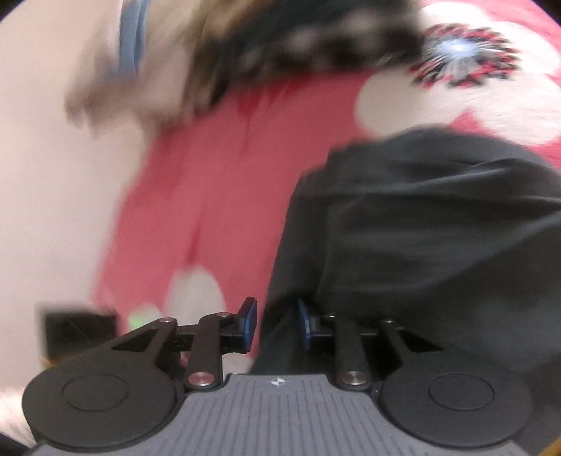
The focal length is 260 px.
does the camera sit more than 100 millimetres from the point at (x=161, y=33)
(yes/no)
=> Yes.
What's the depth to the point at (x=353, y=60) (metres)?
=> The point at (x=353, y=60) appears at a camera distance of 0.209 metres.
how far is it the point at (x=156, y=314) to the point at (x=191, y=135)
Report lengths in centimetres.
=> The point at (x=156, y=314) and the point at (x=191, y=135) are 24.8 centimetres apart.
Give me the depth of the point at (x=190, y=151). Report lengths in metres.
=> Along the camera's viewing axis, the point at (x=190, y=151) is 0.334 metres out.
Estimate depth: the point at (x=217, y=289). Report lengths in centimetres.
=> Looking through the camera, the point at (x=217, y=289) is about 22.6 centimetres away.
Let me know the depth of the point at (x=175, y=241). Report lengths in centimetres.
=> The distance between the lens and the point at (x=175, y=241) is 27.8 centimetres.
